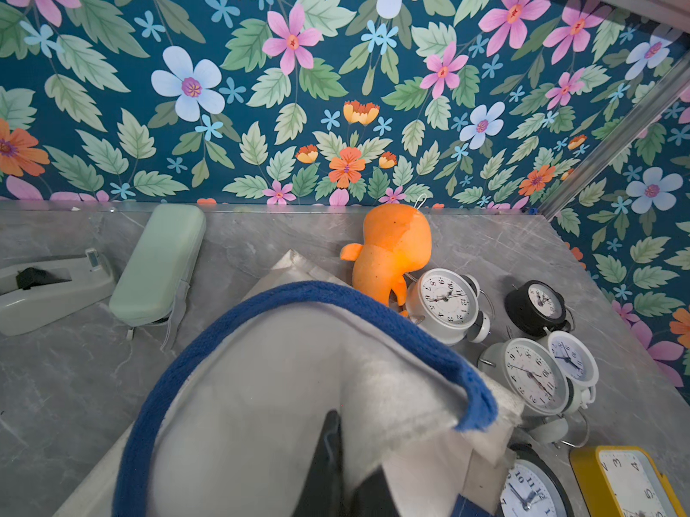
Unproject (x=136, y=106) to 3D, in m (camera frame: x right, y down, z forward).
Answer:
(-0.284, -0.195, 0.400)

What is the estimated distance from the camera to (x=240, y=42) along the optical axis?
371 millimetres

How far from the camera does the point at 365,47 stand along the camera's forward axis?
0.402 meters

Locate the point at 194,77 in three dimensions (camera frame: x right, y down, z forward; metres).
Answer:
(-0.199, -0.226, 0.389)

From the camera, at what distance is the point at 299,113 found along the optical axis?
45.2 centimetres

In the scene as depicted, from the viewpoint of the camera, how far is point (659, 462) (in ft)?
1.407

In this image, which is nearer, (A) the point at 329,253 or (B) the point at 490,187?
(A) the point at 329,253

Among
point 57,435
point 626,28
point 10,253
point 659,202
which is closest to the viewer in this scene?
point 57,435

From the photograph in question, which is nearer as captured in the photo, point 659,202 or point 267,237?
point 267,237

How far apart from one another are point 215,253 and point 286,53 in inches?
11.41

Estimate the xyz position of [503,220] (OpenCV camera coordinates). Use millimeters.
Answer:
(387, -87, 696)

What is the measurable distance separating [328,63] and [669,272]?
0.727 metres

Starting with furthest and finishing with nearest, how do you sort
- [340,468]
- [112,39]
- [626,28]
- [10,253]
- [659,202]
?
[659,202] > [626,28] > [10,253] > [112,39] > [340,468]

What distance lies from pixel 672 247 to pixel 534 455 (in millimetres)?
493

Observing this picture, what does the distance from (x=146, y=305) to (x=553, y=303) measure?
627 millimetres

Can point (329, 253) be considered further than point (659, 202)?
No

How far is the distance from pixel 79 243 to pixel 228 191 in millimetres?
222

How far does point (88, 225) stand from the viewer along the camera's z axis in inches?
17.48

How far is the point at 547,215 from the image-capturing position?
29.71 inches

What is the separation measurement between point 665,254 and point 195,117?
877mm

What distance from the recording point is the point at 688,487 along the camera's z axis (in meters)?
0.417

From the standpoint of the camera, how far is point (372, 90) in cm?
45.0

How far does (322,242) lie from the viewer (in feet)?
1.737
